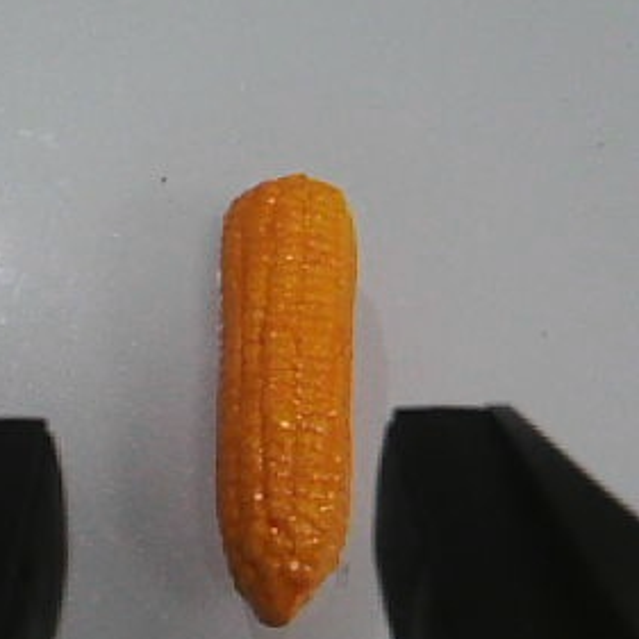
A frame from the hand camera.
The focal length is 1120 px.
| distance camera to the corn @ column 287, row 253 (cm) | 34.2 |
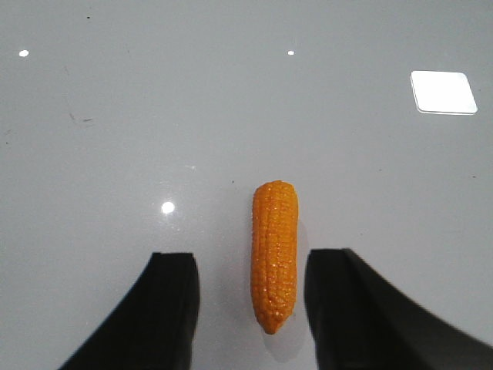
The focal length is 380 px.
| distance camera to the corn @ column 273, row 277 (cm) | 30.5 |
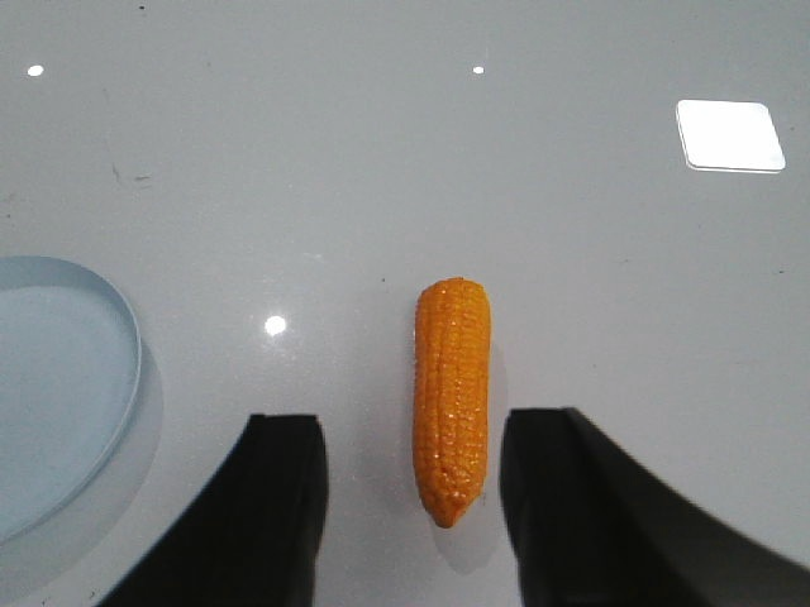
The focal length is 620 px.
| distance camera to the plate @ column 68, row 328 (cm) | 39.0 |
